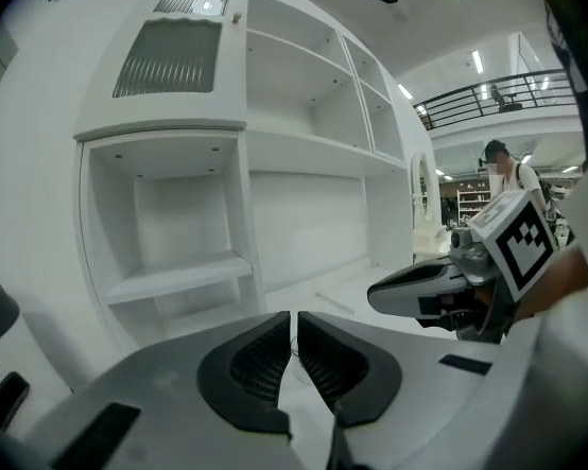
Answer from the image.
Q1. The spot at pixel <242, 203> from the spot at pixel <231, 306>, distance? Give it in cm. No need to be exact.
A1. approx. 38 cm

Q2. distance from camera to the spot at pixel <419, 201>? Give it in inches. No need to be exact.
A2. approx. 44 in

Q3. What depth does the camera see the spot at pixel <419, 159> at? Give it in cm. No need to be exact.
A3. approx. 115 cm

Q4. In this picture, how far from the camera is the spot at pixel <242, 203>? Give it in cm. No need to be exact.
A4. approx. 26 cm

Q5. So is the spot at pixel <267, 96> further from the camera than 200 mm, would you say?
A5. yes

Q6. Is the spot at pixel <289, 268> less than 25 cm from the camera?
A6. no

